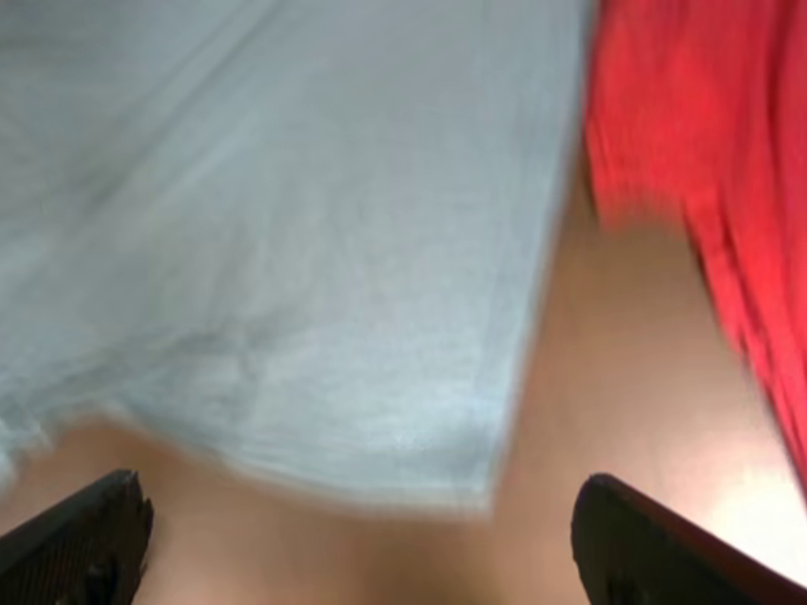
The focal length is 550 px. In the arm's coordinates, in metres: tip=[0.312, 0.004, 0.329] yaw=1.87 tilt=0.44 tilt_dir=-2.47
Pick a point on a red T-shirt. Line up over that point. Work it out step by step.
Red T-shirt: pixel (745, 101)
Where the gripper would land: (432, 337)
Error right in the picture ≈ 0.213 m
Error up in the picture ≈ 0.169 m
Picture right, in the arm's axes = (cos(yaw), sin(yaw)) = (cos(1.87), sin(1.87)) = (-0.295, 0.956)
Picture up, in the arm's axes = (-sin(yaw), cos(yaw)) = (-0.956, -0.295)
Move = error right × picture right + error up × picture up = 0.213 × (-0.295, 0.956) + 0.169 × (-0.956, -0.295) = (-0.224, 0.154) m
New position = tip + move = (0.312, 0.004) + (-0.224, 0.154) = (0.088, 0.158) m
Distance to move = √((-0.224)² + 0.154²) = 0.272 m
Lined up to begin with (within 0.02 m)? 0.272 ≥ 0.02, so no
